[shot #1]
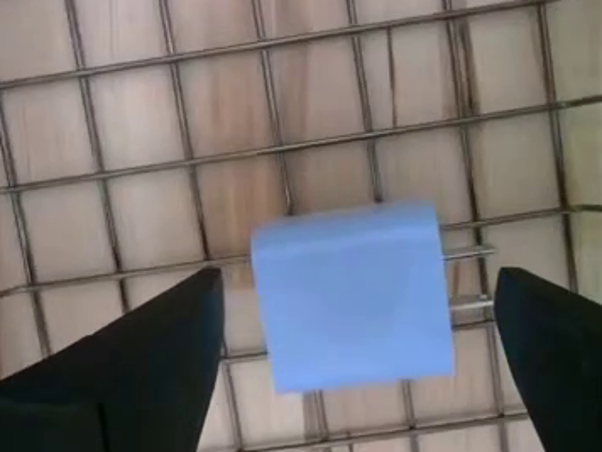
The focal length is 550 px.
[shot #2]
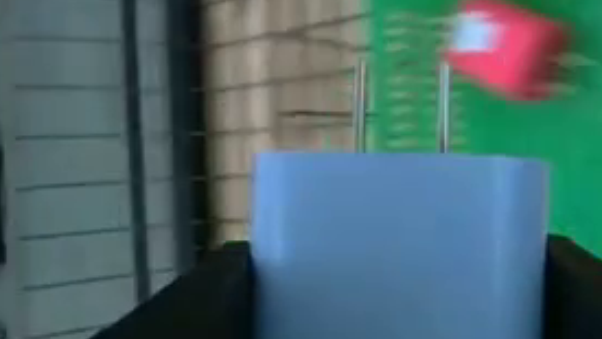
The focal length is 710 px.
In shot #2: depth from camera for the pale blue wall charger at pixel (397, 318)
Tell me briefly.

It's about 9.5 centimetres away.

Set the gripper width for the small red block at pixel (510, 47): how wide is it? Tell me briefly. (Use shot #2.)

4.4 centimetres wide.

